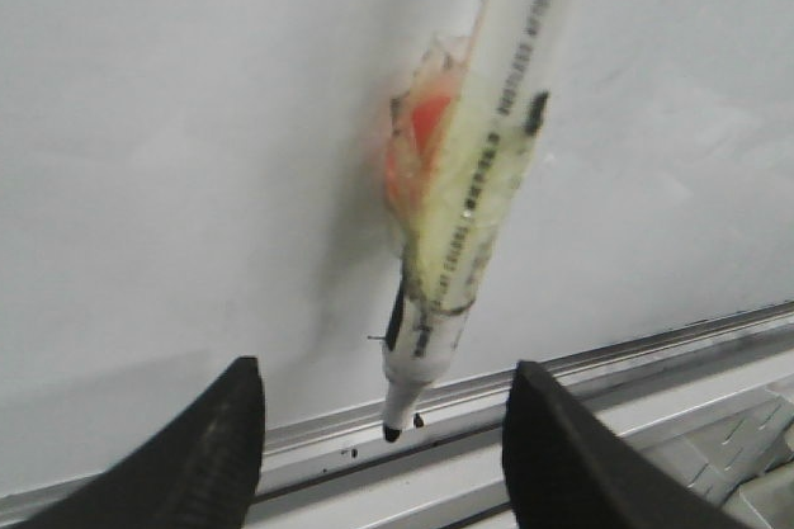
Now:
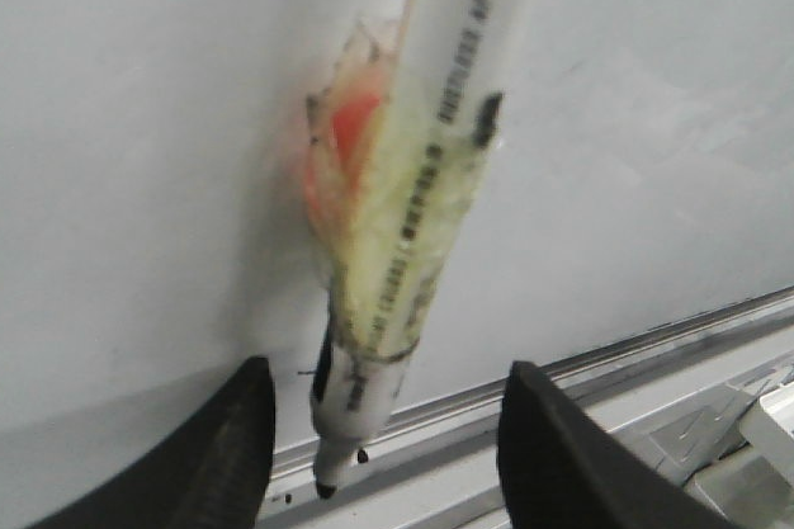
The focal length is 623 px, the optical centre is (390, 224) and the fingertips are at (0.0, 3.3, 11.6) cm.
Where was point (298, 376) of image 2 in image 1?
[367, 340]
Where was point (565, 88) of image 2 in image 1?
[608, 95]
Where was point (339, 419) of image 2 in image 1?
[407, 364]
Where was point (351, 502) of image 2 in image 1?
[405, 473]
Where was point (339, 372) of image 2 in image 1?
[409, 323]
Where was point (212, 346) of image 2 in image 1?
[304, 307]
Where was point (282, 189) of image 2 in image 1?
[367, 174]
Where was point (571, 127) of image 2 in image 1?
[614, 131]
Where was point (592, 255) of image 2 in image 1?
[631, 248]
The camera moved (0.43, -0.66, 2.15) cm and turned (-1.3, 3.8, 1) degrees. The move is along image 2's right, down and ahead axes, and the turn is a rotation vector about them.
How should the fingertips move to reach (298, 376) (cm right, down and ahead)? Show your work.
In image 1: (367, 340)
Lens distortion: small
Corrected for the turn = (367, 340) rotated by (1.3, -3.8, -1) degrees = (328, 327)
Parallax in y = 327 - 376 = -49 px
Pixels from centre = 327 - 224 = 103 px
Depth = (focal length * move down - pixels from centre * move ahead) / parallax = (623 * (-0.66) - 103 * 2.15) / (-49) = (-411.18 - 221.45) / (-49) = -632.63 / (-49) = 12.9 cm
Right of the camera = (x - centre x) * depth / focal length = (298 - 390) * 12.9 / 623 = -1.9 cm
Down from the camera = (y - centre y) * depth / focal length = (376 - 224) * 12.9 / 623 = 3.1 cm
From the fingertips = (right, down, depth) - fingertips = (-1.9, 3.1, 12.9) - (0.0, 3.3, 11.6) = (-1.9, -0.2, 1.3) cm
If I closed now, would that point be between the fingertips? maybe
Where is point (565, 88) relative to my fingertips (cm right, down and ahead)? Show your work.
In image 1: (608, 95)
Lens distortion: small
Corrected for the turn = (608, 95) rotated by (1.3, -3.8, -1) degrees = (561, 80)
Parallax in y = 80 - 88 = -8 px, too small to triangulate
Depth by eye: about 12.1 cm
Right of the camera = (x - centre x) * depth / focal length = (565 - 390) * 12.1 / 623 = 3.4 cm
Down from the camera = (y - centre y) * depth / focal length = (88 - 224) * 12.1 / 623 = -2.6 cm
From the fingertips = (right, down, depth) - fingertips = (3.4, -2.6, 12.1) - (0.0, 3.3, 11.6) = (3.4, -5.9, 0.5) cm
If I closed now, would that point be between the fingertips? no
